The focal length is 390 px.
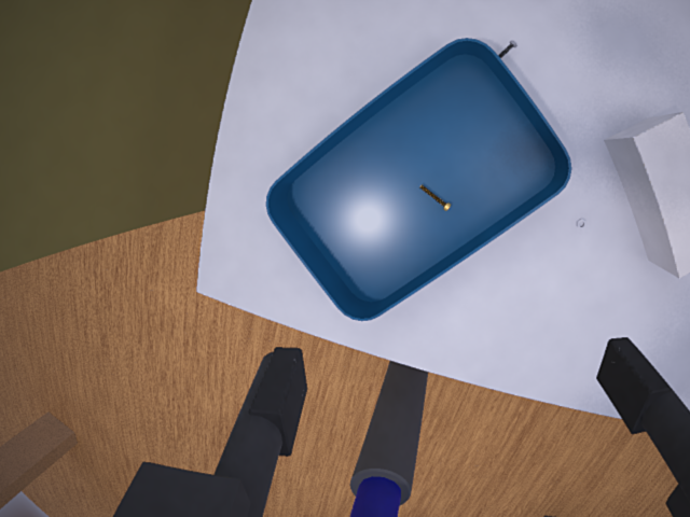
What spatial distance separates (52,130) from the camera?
17.44 inches

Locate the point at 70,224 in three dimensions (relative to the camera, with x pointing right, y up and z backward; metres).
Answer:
(-0.449, 0.054, -0.536)

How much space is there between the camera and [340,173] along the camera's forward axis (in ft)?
1.37

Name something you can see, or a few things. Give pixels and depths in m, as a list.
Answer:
- box (667, 193): 0.269 m
- bin (408, 145): 0.393 m
- bolt (436, 198): 0.393 m

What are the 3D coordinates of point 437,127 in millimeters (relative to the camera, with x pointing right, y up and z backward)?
(93, 135, -380)

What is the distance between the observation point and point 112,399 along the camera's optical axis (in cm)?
183.0

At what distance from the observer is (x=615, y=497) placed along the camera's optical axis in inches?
48.62

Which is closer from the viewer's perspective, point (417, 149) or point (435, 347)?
point (417, 149)

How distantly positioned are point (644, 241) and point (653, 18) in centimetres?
26.0

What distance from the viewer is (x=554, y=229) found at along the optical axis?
14.79 inches

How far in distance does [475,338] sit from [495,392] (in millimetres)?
986

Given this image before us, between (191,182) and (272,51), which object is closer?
(272,51)

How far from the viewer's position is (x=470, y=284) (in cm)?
41.4

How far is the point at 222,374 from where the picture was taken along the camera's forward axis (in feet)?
5.05

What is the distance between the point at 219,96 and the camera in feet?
2.72

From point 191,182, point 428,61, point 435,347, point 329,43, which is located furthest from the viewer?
point 191,182

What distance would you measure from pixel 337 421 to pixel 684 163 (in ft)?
4.72

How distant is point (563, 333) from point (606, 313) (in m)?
0.06
